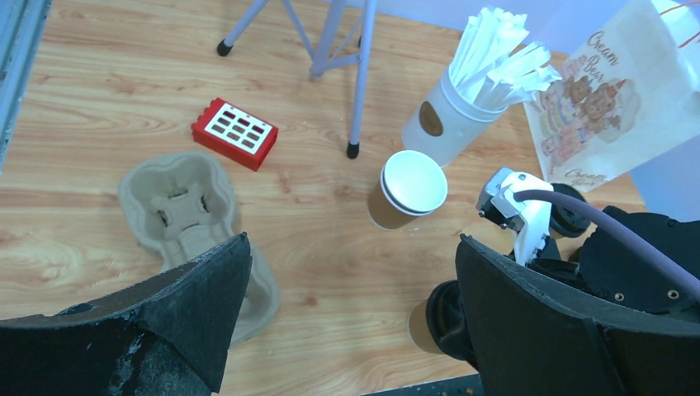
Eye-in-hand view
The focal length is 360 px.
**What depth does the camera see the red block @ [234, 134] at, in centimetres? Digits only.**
48.3

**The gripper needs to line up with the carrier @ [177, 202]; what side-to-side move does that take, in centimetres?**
left: 20.7

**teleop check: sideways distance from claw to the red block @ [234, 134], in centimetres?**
left: 16.5

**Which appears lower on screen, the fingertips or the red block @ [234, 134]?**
the fingertips

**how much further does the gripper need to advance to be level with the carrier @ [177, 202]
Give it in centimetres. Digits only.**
17.7

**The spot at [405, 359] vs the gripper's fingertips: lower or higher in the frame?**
lower

